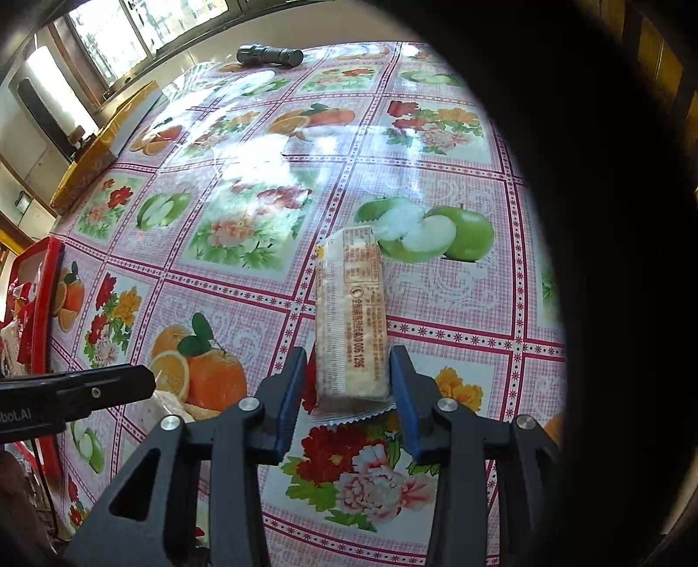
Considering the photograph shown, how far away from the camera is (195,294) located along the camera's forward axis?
16.2 centimetres

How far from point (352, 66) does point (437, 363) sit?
39.1cm

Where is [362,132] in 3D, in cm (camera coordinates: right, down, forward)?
(1.4, -13.4, 20.3)

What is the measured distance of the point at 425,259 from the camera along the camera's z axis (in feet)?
0.47

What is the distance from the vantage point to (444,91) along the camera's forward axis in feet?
0.73

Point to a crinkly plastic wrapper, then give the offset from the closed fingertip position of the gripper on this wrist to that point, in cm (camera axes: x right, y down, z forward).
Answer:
(351, 318), offset (0.1, -2.3, -1.1)

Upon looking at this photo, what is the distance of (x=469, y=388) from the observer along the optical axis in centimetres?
11.3

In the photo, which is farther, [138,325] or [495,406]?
[138,325]

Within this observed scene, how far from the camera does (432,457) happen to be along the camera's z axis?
62mm

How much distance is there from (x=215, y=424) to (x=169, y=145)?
35.3 centimetres

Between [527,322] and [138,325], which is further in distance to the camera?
[138,325]

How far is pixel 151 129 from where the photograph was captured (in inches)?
10.49

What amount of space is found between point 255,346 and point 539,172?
23.9 cm

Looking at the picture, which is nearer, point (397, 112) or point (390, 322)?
point (390, 322)

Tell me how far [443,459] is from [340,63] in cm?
45.4

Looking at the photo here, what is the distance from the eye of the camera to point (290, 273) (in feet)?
0.51

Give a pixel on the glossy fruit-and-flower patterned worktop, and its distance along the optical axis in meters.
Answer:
(244, 227), 0.178 meters

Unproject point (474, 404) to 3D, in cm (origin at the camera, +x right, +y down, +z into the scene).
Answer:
(6.1, 5.5, 10.9)

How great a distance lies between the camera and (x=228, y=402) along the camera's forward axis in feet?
0.42
